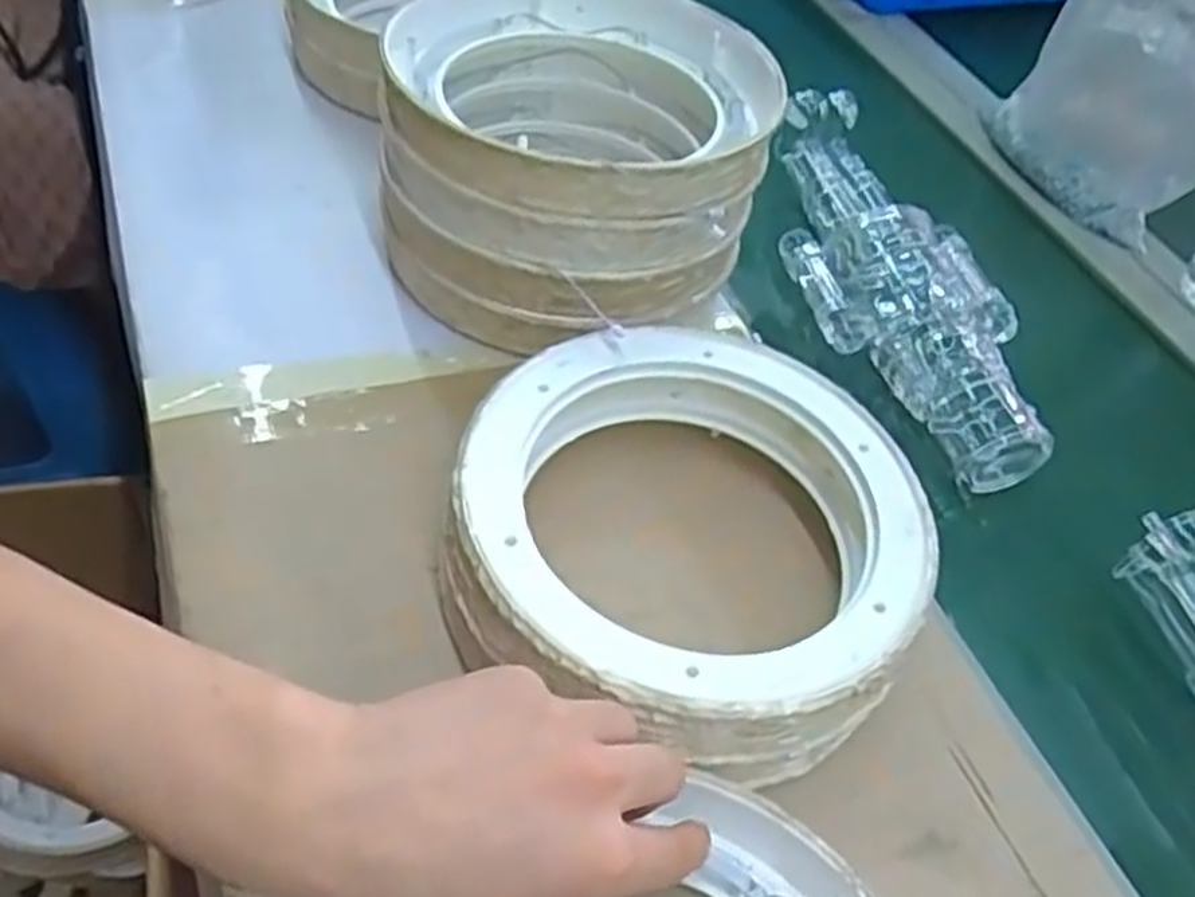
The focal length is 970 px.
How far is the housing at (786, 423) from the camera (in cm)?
43.5
